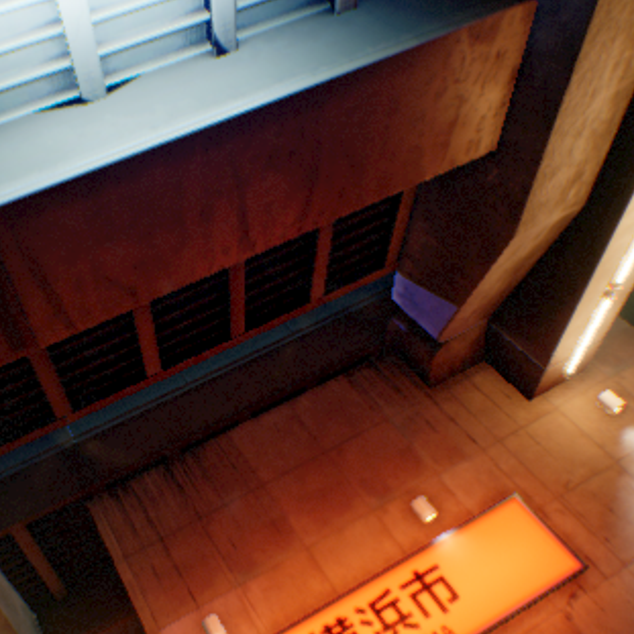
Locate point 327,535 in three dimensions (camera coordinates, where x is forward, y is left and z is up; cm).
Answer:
(1202, -14, -409)

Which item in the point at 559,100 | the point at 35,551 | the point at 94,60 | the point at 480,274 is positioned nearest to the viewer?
the point at 94,60

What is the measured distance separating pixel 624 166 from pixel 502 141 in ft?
5.99

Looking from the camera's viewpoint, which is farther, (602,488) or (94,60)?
(602,488)

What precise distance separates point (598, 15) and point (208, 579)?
9.95 meters

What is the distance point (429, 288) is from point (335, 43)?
18.9ft

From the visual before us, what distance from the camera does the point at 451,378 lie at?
581 inches

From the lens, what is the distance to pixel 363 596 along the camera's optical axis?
11.1 m

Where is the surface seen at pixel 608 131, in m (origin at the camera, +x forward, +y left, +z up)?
(10.49, -3.96, 2.53)

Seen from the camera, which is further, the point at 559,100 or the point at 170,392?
the point at 170,392

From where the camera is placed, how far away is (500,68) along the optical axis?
954 cm

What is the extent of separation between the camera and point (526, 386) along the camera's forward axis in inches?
562

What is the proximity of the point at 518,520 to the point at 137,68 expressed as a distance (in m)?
9.83

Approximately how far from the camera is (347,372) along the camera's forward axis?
580 inches

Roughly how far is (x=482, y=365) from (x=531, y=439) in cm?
197

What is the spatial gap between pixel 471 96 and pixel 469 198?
6.77 feet

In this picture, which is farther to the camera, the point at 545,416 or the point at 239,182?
the point at 545,416

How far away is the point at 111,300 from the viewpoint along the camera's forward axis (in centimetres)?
784

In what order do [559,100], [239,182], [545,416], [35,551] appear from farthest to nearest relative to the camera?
[545,416] > [35,551] > [559,100] > [239,182]

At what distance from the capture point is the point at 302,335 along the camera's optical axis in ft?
51.0

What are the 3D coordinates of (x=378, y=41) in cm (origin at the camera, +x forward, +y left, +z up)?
(844, -63, 323)

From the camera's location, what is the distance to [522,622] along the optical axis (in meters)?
11.2

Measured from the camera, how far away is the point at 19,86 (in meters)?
7.10
